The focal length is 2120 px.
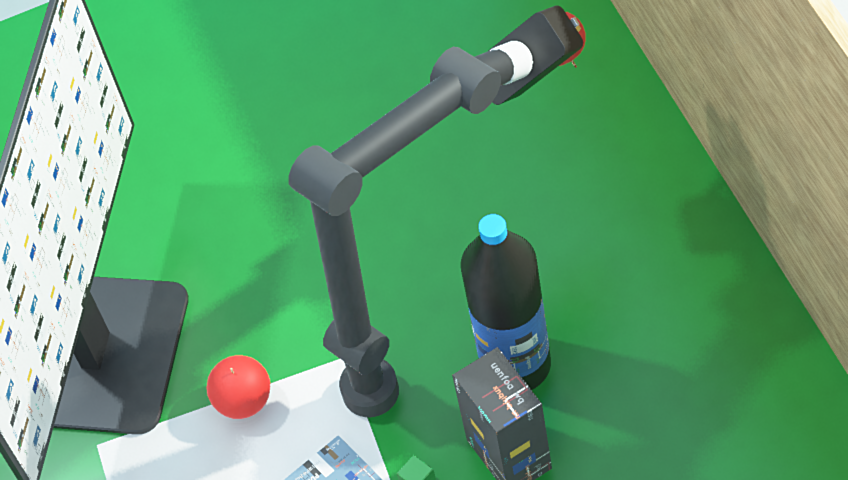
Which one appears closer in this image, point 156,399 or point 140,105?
point 156,399

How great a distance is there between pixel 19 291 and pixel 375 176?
60.2cm

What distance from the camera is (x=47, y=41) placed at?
239.6 centimetres

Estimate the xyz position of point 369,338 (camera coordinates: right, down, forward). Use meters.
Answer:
(-0.064, 0.116, 2.484)

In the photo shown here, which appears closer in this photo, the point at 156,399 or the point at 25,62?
the point at 156,399

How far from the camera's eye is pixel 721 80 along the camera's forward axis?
8.402 feet

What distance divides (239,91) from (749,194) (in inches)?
28.47

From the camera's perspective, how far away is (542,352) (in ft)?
8.36

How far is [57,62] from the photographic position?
2432 mm

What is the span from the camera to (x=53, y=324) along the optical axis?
8.101 feet

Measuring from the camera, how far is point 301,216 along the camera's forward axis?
2776 millimetres

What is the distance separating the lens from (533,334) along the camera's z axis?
2497 mm

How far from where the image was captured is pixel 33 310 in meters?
2.40

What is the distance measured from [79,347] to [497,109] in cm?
64.3

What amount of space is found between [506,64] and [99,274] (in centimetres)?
68.5

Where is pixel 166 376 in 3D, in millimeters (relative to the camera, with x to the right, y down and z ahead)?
(-323, 171, 2656)

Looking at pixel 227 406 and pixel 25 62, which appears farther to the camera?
pixel 25 62
